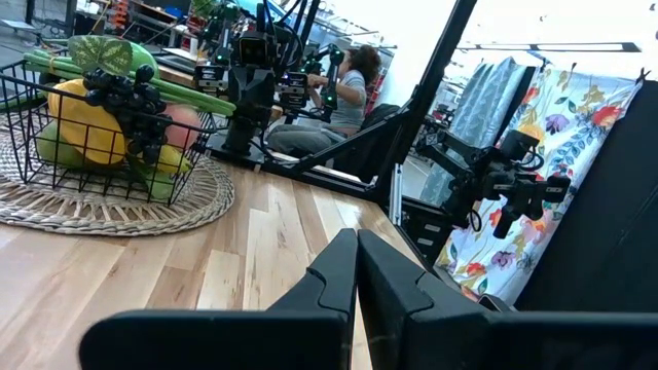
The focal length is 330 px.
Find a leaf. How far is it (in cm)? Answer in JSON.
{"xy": [104, 51], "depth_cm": 33.3}
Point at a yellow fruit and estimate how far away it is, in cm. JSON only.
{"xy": [87, 124], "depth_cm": 37.0}
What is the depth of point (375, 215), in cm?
74.5
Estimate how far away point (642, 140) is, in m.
2.047
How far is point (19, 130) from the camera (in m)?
0.483
